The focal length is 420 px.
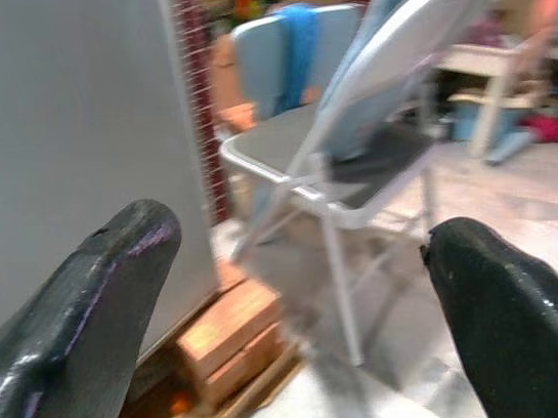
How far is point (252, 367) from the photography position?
2.776 feet

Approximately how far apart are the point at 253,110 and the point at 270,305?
49.3 cm

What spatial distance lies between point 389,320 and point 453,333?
1001 millimetres

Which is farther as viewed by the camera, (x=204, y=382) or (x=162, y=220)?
(x=204, y=382)

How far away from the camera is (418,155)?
91.2 centimetres

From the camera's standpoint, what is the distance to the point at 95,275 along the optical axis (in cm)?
6.7

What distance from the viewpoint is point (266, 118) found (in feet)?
3.520

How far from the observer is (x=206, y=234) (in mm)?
772

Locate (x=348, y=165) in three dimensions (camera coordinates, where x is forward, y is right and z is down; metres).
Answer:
(0.886, 0.145, -0.092)

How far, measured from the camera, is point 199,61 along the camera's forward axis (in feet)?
3.549

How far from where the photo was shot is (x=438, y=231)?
0.100m

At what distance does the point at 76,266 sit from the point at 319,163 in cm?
68.0

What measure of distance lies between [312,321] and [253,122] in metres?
0.545

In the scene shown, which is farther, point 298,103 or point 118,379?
point 298,103

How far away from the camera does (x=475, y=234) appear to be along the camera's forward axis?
0.089m

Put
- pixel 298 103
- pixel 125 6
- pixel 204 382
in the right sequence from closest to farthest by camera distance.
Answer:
pixel 125 6 < pixel 204 382 < pixel 298 103

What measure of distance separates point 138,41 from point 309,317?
2.506ft

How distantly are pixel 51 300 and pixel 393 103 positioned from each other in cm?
88.8

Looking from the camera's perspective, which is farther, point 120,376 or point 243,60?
point 243,60

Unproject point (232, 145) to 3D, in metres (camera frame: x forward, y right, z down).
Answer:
(0.940, -0.105, -0.142)

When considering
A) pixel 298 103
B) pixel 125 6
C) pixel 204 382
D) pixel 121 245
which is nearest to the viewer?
pixel 121 245

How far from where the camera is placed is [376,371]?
0.922 meters

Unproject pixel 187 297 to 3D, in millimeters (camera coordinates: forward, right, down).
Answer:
(775, -172, 166)
